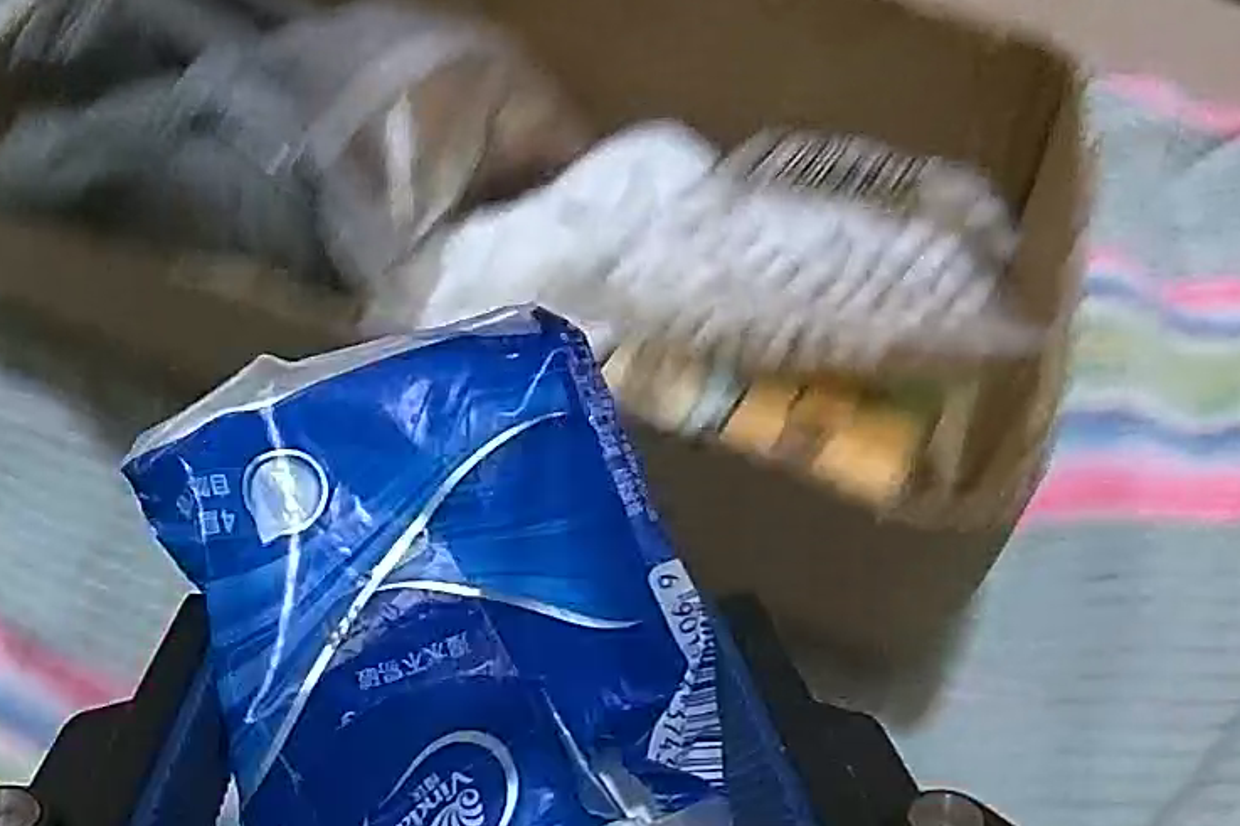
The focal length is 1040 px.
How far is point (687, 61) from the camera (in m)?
0.240
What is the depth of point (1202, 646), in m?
0.162
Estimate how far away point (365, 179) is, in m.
0.209
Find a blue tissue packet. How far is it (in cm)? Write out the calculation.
Pixel: (463, 673)
Opposite edges: (224, 713), (686, 573)
Apparent size = √((686 - 224)² + (713 - 573)²) = 483 px
Actual size ≈ 5.1 cm
Depth = focal length × actual size / apparent size = 1040 × 5.1 / 483 = 11.0 cm
